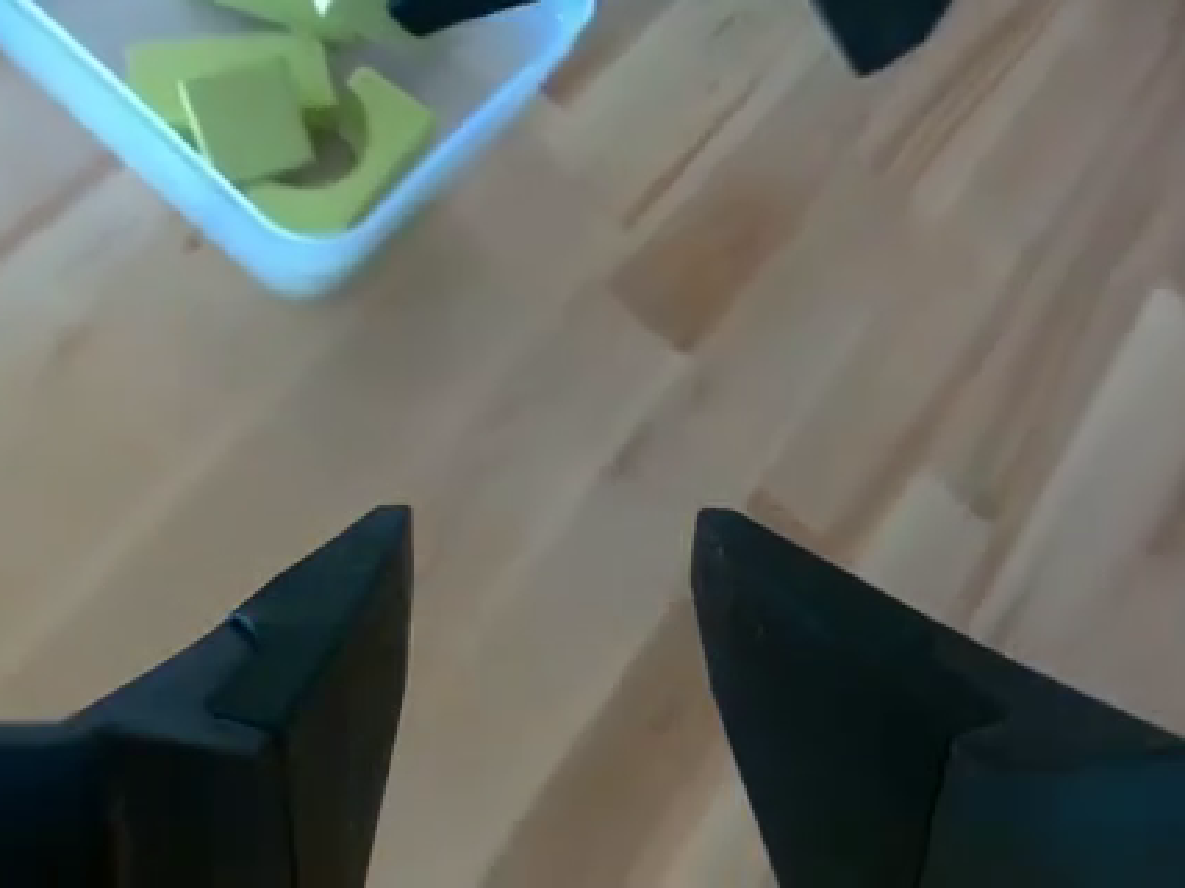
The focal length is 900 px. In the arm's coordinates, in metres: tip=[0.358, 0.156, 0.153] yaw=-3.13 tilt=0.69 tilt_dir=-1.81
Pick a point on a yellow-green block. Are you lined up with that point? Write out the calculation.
Yellow-green block: at (384, 120)
Where the gripper would land if lowered vertically: (407, 632)
Gap right in the image: about -0.016 m
Gap up in the image: about 0.148 m
Image right, in the arm's axes = (cos(yaw), sin(yaw)) = (cos(-3.13), sin(-3.13)) = (-1.000, -0.012)
Image up, in the arm's axes = (-sin(yaw), cos(yaw)) = (0.012, -1.000)
Move = gap right * image right + gap up * image up = -0.016 * (-1.000, -0.012) + 0.148 * (0.012, -1.000) = (0.018, -0.148) m
Goal = tip + move = (0.358, 0.156) + (0.018, -0.148) = (0.376, 0.008) m
Length of the move = sqrt(0.018^2 + (-0.148)^2) = 0.149 m
Lined up (within 0.02 m)? 0.149 >= 0.02, so no
